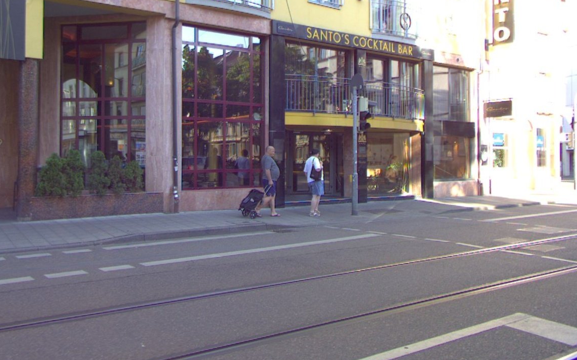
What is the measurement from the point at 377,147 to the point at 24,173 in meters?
16.4

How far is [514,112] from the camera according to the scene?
23.4 m

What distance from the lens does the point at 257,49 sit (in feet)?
47.1

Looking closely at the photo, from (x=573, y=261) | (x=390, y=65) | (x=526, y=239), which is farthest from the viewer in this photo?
(x=390, y=65)

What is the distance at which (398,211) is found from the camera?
14589 mm

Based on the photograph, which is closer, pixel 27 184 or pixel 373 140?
pixel 27 184

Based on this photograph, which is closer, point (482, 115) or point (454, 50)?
point (454, 50)

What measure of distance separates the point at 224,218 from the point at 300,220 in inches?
82.5

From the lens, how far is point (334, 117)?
15.5m

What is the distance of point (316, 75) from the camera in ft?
53.4

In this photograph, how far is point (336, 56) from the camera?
16.7m

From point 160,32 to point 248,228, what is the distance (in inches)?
216

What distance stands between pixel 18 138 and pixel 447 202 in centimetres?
1242

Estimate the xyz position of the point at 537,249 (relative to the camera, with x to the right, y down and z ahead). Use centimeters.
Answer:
(389, 105, 861)

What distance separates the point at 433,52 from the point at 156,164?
11.9m

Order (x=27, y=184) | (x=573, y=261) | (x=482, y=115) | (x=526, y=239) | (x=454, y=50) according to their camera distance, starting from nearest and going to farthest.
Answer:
(x=573, y=261)
(x=526, y=239)
(x=27, y=184)
(x=454, y=50)
(x=482, y=115)

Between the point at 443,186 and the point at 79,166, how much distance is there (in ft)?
45.6

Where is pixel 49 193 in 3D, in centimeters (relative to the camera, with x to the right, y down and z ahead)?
(-542, 30, 1067)

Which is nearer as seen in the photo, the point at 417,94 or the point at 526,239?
the point at 526,239

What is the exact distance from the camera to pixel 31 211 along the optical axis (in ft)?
34.2

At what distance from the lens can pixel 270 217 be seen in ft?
39.0

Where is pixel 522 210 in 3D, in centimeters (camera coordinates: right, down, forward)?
(652, 78, 1520)

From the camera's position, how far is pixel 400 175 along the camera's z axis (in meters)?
19.3
